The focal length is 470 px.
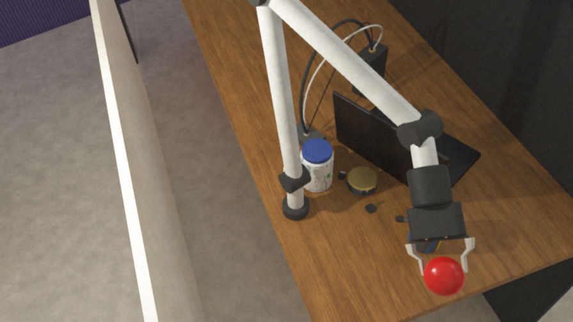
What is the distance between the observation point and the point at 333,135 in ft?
4.760

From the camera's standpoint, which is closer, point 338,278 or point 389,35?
point 338,278

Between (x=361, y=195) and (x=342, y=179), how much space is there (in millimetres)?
76

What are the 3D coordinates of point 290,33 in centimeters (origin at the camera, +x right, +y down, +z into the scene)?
(1.3, -48.4, 179.2)

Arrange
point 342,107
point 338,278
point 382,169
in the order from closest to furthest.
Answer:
point 338,278
point 342,107
point 382,169

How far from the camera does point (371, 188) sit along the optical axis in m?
1.279

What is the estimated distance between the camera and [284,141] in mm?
1060

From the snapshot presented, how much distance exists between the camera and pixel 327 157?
3.986 feet

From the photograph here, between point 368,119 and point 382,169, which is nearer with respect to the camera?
point 368,119

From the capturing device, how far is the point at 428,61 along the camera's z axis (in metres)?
1.659

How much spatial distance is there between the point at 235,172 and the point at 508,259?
4.634 feet

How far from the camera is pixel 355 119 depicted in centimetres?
126.5

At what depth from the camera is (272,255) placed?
2016 mm

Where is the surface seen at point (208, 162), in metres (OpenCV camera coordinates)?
(-0.388, 0.008, 2.359)

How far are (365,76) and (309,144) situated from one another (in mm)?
442

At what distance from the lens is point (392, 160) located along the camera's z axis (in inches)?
49.99

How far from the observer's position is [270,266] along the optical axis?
6.509 feet

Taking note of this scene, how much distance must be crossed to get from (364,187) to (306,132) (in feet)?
0.819

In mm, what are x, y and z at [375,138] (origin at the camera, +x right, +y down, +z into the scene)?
(238, -59, 1257)

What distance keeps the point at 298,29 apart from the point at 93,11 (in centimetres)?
76.7

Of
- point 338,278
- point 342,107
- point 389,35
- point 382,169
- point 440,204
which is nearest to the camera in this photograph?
point 440,204

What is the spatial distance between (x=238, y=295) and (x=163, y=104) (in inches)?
48.66
